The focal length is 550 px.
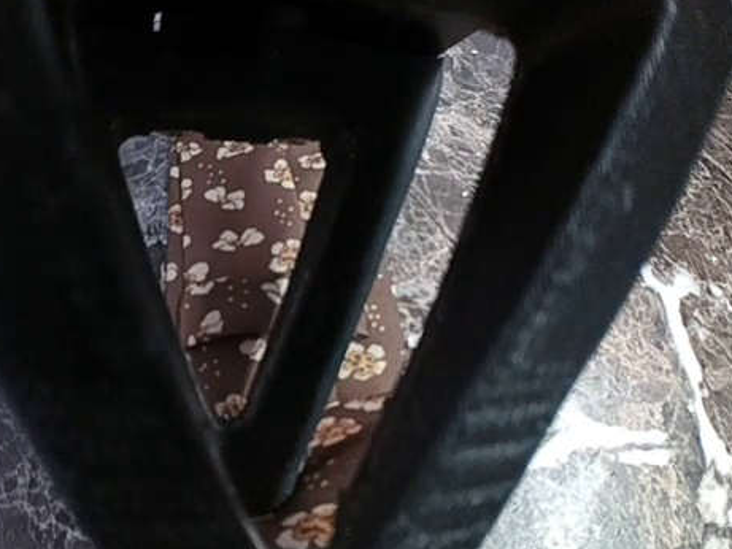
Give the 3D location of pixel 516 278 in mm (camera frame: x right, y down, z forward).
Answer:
(9, 0, 33)

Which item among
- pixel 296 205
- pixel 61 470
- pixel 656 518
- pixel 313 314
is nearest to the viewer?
pixel 61 470

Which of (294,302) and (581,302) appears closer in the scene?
(581,302)

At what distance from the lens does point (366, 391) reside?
0.398 ft

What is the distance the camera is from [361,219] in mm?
73

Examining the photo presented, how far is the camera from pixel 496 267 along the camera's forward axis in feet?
0.114

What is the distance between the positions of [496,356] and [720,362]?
14.1cm

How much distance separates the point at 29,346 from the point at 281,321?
0.058m

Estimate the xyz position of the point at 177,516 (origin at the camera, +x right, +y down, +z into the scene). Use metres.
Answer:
(-0.011, 0.015, 0.030)

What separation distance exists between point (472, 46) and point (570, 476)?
0.172 metres

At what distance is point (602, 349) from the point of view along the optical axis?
0.135 meters

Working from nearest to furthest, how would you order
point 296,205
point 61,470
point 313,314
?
point 61,470
point 313,314
point 296,205

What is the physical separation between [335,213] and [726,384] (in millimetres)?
128

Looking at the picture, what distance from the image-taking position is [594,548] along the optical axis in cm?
10.5

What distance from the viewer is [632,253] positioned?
1.29 inches

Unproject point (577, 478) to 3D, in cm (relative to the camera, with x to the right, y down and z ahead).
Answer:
(5.0, 4.7, 11.5)

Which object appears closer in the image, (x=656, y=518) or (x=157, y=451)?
(x=157, y=451)

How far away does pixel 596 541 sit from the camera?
10.6 cm

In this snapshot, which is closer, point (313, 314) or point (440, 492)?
point (440, 492)

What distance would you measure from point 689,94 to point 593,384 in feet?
0.370

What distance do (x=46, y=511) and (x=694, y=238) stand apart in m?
0.201

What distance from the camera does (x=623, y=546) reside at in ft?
0.346

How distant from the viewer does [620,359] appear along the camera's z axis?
13.4cm
